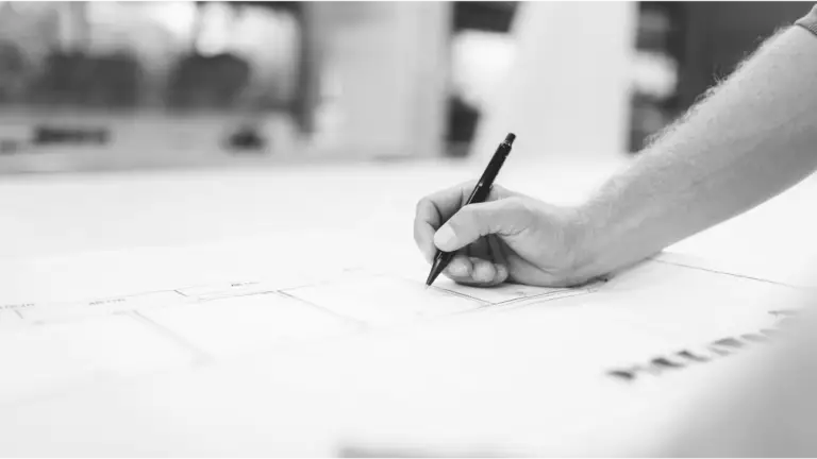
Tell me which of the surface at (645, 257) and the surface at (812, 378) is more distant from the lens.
surface at (645, 257)
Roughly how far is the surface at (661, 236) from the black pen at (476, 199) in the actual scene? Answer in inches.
5.6
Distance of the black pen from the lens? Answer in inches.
31.4
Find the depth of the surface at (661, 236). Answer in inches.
31.6
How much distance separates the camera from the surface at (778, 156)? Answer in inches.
31.1
